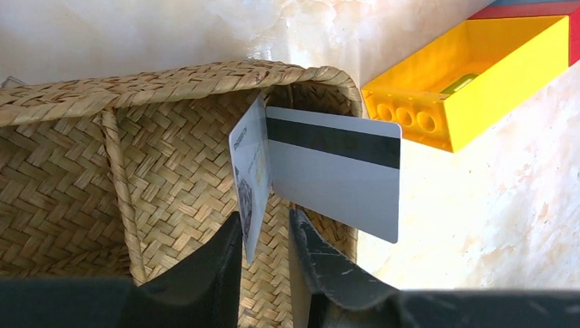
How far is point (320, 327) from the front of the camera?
70mm

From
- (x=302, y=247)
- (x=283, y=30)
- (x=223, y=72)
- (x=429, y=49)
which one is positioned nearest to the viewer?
(x=302, y=247)

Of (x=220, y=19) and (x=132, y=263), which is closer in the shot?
(x=132, y=263)

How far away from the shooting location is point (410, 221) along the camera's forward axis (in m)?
0.300

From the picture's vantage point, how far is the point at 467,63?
0.273m

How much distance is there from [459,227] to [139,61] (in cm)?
29.3

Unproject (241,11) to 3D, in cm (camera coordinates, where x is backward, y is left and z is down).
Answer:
(-18.9, 2.5, -7.8)

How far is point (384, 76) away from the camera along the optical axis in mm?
242

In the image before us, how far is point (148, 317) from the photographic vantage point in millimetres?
40

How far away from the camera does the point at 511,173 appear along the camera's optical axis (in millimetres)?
348

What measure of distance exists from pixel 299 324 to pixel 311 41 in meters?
0.156

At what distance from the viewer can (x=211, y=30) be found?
0.184m

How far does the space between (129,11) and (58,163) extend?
77 mm

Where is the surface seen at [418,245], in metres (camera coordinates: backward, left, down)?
(-0.314, -0.107, 0.068)

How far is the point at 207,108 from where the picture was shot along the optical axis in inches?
7.56

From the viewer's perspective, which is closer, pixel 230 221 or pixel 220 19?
pixel 230 221

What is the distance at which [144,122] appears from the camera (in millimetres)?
179

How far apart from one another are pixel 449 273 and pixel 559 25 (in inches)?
8.86

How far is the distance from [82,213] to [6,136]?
48 millimetres

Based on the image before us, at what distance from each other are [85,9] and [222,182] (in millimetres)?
106

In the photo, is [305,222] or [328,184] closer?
[305,222]

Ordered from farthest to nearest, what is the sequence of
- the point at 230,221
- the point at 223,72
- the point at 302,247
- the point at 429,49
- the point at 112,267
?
the point at 429,49 > the point at 112,267 > the point at 223,72 > the point at 230,221 > the point at 302,247

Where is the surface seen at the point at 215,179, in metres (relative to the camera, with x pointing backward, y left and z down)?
(-0.206, 0.042, 0.009)
